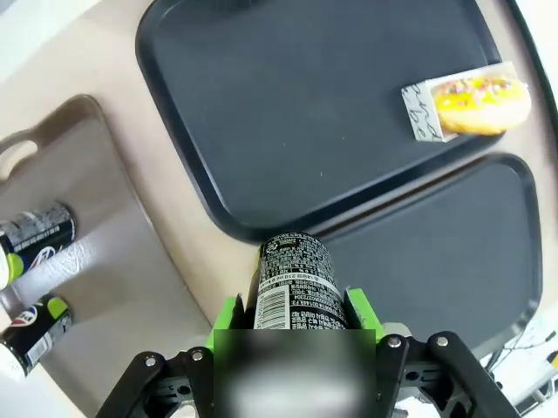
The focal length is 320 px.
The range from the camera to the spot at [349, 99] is 10.5 inches.
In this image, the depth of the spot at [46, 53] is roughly 9.7 inches.
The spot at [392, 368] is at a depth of 3.6 inches.
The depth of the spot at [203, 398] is 3.5 inches.
